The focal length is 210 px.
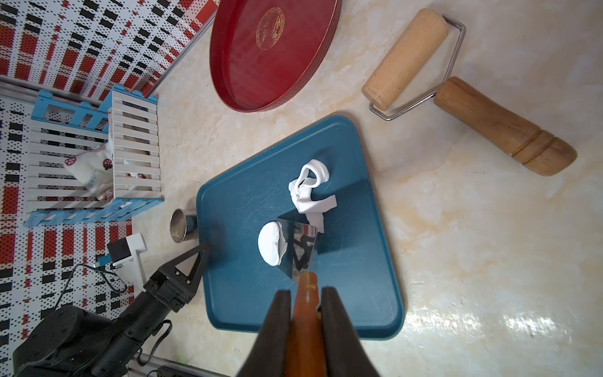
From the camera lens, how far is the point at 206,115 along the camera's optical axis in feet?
1.60

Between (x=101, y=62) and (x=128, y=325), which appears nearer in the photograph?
(x=128, y=325)

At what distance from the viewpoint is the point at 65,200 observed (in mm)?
614

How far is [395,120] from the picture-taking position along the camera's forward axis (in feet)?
0.86

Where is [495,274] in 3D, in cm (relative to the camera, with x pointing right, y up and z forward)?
(18.5, -8.0, 20.2)

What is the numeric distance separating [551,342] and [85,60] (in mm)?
1019

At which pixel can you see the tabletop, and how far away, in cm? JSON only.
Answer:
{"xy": [521, 322], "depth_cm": 19.0}

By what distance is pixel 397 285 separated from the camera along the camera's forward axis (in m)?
0.24

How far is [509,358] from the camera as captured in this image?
19.3 cm

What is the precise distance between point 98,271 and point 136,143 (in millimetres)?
398

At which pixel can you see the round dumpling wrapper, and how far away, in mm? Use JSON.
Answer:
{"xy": [269, 243], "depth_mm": 344}

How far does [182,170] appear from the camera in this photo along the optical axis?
21.09 inches

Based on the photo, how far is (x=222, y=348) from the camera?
0.41 metres

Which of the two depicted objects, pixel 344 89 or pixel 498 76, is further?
pixel 344 89

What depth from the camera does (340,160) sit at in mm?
293

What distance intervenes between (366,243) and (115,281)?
813 mm

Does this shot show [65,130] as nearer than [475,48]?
No

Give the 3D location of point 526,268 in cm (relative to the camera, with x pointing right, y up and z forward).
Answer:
(20.3, -7.1, 19.1)

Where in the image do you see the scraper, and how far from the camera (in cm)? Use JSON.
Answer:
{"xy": [299, 248], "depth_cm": 24.6}

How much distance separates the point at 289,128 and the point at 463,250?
277 millimetres

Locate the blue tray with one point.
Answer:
[343,294]
